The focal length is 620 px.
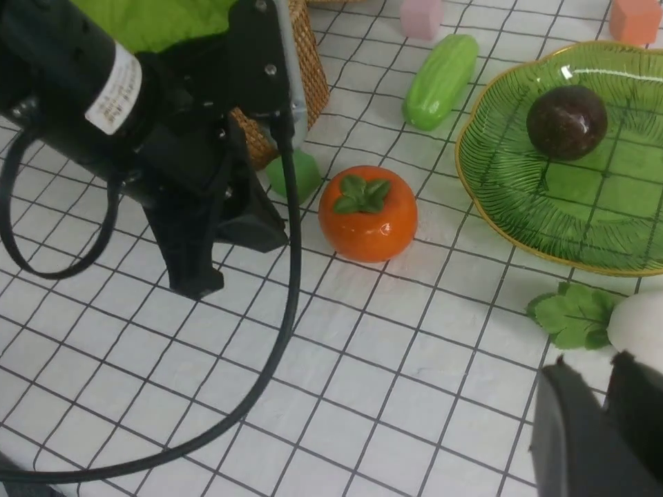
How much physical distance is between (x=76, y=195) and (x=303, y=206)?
0.827ft

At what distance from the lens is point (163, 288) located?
572mm

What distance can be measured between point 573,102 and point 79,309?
46.8 cm

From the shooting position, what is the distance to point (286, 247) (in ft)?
1.86

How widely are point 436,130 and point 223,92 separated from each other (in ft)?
1.07

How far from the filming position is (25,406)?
530 mm

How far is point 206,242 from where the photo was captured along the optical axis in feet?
1.08

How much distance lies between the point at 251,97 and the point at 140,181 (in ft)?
0.24

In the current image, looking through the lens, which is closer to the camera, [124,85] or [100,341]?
[124,85]

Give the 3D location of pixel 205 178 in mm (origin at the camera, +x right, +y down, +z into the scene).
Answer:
(-67, -37, 334)

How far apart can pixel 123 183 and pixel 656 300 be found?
34.4 cm

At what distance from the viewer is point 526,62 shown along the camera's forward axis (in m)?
0.64

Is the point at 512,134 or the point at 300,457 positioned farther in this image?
the point at 512,134

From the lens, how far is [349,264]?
0.54 meters

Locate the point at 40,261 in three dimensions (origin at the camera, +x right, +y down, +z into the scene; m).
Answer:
(-0.284, 0.013, 0.623)

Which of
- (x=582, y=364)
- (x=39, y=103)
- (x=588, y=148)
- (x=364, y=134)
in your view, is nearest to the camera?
(x=39, y=103)

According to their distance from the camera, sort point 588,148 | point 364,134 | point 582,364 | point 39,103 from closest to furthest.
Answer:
point 39,103 < point 582,364 < point 588,148 < point 364,134

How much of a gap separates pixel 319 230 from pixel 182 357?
162mm

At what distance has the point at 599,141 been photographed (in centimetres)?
52.8

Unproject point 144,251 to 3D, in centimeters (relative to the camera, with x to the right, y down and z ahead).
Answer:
(-17.8, 0.3, 60.2)

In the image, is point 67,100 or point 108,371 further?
point 108,371

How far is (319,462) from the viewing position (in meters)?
0.45

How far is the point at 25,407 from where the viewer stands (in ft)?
1.74
